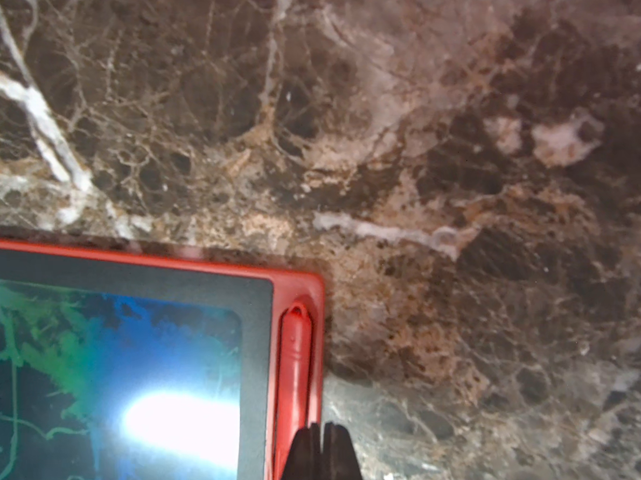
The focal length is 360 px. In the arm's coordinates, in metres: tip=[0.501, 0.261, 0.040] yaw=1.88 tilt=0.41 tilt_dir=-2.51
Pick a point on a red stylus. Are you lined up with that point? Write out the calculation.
Red stylus: pixel (294, 355)
Where the gripper would land: (326, 405)
Error right in the picture ≈ -0.009 m
Error up in the picture ≈ 0.017 m
Picture right, in the arm's axes = (cos(yaw), sin(yaw)) = (cos(1.88), sin(1.88)) = (-0.304, 0.953)
Picture up, in the arm's axes = (-sin(yaw), cos(yaw)) = (-0.953, -0.304)
Move = error right · picture right + error up · picture up = -0.009 · (-0.304, 0.953) + 0.017 · (-0.953, -0.304) = (-0.013, -0.014) m
New position = tip + move = (0.501, 0.261) + (-0.013, -0.014) = (0.488, 0.247) m
Length of the move = √((-0.013)² + (-0.014)²) = 0.019 m
Lined up (within 0.02 m)? 0.019 < 0.02, so yes
